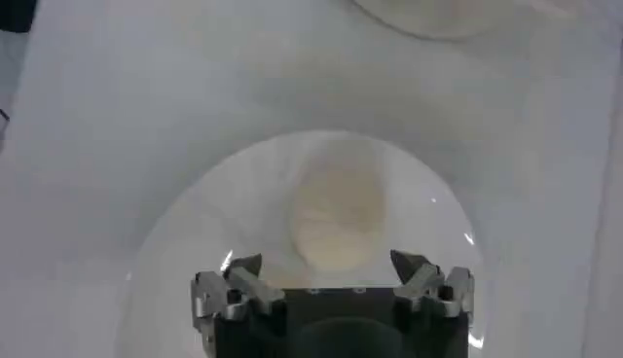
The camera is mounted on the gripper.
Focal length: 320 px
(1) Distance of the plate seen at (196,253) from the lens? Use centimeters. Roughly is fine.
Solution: 23 centimeters
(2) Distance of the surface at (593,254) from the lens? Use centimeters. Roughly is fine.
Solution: 38 centimeters
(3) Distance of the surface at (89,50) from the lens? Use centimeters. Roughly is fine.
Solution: 22 centimeters
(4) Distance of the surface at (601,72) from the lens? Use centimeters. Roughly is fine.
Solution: 38 centimeters
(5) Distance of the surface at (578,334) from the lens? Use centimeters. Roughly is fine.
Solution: 37 centimeters
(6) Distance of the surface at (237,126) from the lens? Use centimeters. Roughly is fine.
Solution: 25 centimeters
